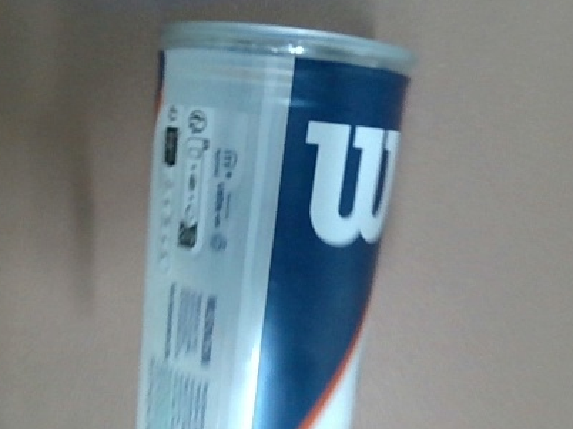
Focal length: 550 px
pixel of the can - x=253, y=337
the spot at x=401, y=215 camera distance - 0.206 metres
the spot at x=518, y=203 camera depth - 0.208 metres
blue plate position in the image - blue plate not found
